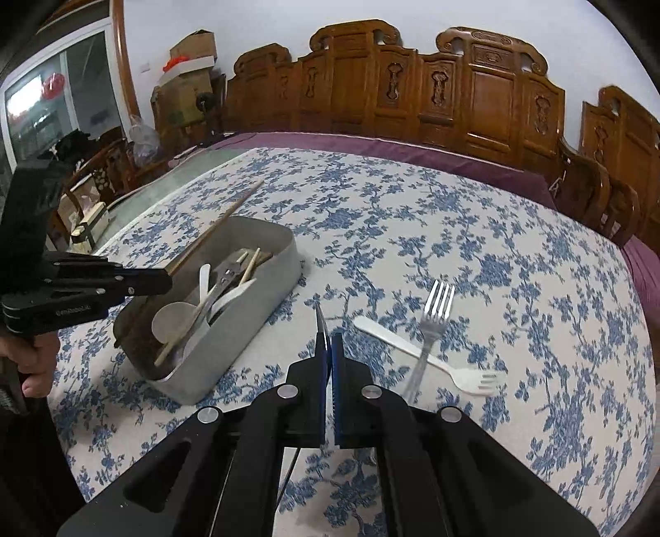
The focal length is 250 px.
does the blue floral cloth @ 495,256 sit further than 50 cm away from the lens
No

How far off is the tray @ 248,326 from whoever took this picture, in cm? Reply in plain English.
Close to 22.6 cm.

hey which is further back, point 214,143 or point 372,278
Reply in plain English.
Point 214,143, it's more distant.

